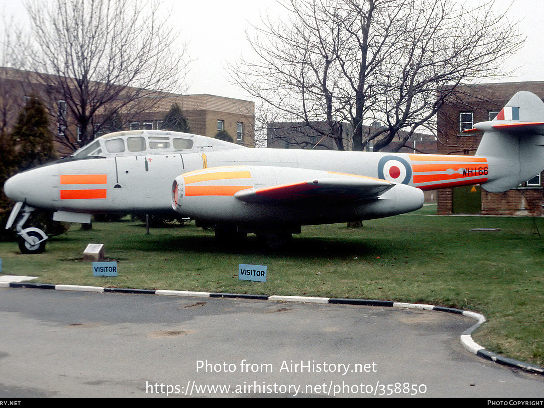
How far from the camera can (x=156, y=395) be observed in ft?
14.5

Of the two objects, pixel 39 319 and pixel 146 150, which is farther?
pixel 146 150

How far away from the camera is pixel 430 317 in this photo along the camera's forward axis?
7.37m

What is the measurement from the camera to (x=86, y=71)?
19.7 meters

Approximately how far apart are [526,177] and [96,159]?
12.5 meters

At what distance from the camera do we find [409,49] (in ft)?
68.9

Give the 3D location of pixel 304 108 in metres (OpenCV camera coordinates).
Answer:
(1.32, -3.87, 21.99)

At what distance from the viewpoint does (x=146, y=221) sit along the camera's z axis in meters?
21.5

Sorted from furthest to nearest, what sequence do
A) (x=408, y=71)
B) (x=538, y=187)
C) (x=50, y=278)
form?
(x=538, y=187) > (x=408, y=71) > (x=50, y=278)

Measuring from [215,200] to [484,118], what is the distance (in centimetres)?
2310

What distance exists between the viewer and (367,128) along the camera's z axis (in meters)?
35.4

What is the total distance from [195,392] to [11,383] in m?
1.56

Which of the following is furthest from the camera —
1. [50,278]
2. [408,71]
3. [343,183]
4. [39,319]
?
[408,71]

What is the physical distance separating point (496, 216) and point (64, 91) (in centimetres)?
2396

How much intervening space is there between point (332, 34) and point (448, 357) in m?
18.1

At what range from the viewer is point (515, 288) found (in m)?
8.74

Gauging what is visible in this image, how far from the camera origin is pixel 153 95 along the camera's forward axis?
24.0 m

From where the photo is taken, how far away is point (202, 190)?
13023 mm

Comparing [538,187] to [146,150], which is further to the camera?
[538,187]

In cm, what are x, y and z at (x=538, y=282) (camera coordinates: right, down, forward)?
(458, 135, 924)

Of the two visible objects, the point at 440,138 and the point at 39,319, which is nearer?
the point at 39,319

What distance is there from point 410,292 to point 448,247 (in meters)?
6.56

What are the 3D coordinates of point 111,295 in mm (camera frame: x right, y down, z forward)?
(-2655, 1513, 9103)
